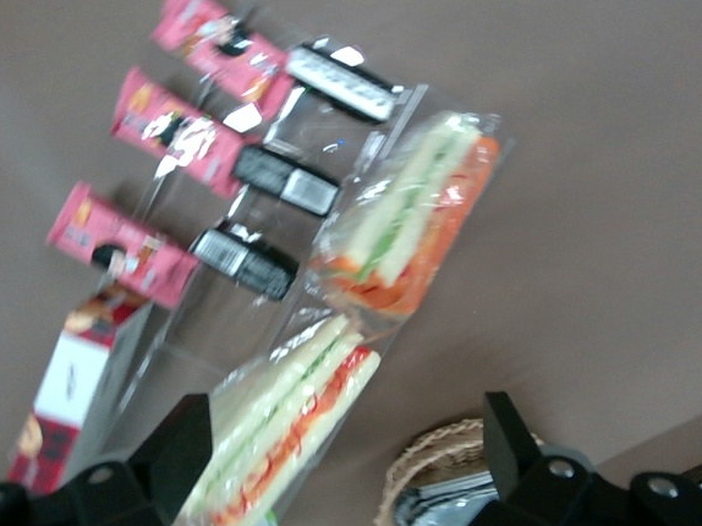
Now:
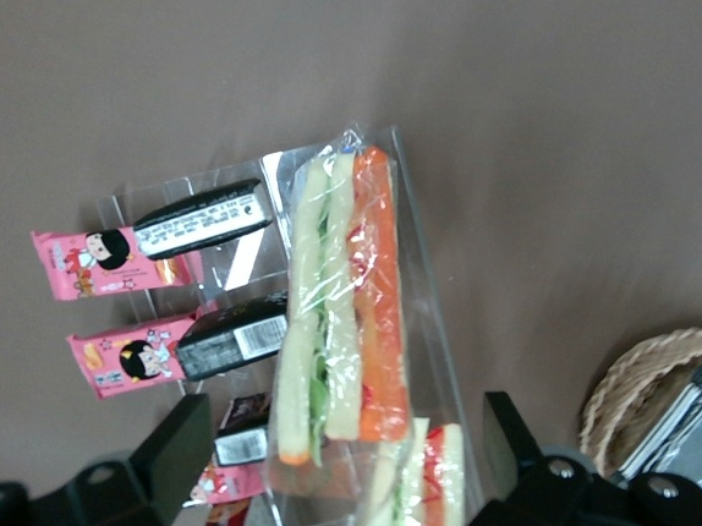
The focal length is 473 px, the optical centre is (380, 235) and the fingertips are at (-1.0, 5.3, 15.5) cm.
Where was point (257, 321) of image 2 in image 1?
[316, 179]
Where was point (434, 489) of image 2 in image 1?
[338, 383]
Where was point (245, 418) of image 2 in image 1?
[235, 236]
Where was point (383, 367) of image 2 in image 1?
[424, 266]
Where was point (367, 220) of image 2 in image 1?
[468, 176]
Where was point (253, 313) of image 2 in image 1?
[318, 172]
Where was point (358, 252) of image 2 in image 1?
[452, 188]
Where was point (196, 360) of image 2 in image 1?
[249, 167]
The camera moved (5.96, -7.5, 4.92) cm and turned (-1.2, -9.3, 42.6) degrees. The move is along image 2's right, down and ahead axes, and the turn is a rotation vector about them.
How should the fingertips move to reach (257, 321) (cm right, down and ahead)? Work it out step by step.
Match in image 1: (316, 179)
Lens distortion: small
With the camera's turn undone = (316, 179) rotated by (1.2, 9.3, -42.6) degrees = (362, 201)
Shift in y = 201 - 321 = -120 px
Pixels from centre = 201 - 235 = -34 px
Depth = (focal length × move down - pixels from centre × move ahead) / shift = (473 × (-7.5) - (-34) × 4.92) / (-120) = (-3547.5 - (-167.28)) / (-120) = -3380.22 / (-120) = 28.2 cm
Right of the camera = (x - centre x) × depth / focal length = (257 - 380) × 28.2 / 473 = -7.3 cm
Down from the camera = (y - centre y) × depth / focal length = (321 - 235) × 28.2 / 473 = 5.1 cm
From the fingertips = (right, down, depth) - fingertips = (-7.3, 5.1, 28.2) - (-1.0, 5.3, 15.5) = (-6.3, -0.2, 12.7) cm
Would closing now pinch that exact spot? no
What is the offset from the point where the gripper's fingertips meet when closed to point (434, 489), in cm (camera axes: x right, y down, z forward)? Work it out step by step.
Match in image 1: (338, 383)
Lens distortion: small
With the camera's turn undone = (338, 383) rotated by (1.2, 9.3, -42.6) degrees = (517, 337)
Shift in y = 337 - 489 = -152 px
Pixels from centre = 337 - 235 = 102 px
Depth = (focal length × move down - pixels from centre × move ahead) / shift = (473 × (-7.5) - 102 × 4.92) / (-152) = (-3547.5 - 501.84) / (-152) = -4049.34 / (-152) = 26.6 cm
Right of the camera ≈ 3.1 cm
Down from the camera ≈ 14.5 cm
From the fingertips = (right, down, depth) - fingertips = (3.1, 14.5, 26.6) - (-1.0, 5.3, 15.5) = (4.1, 9.2, 11.1) cm
Would closing now pinch that exact spot? no
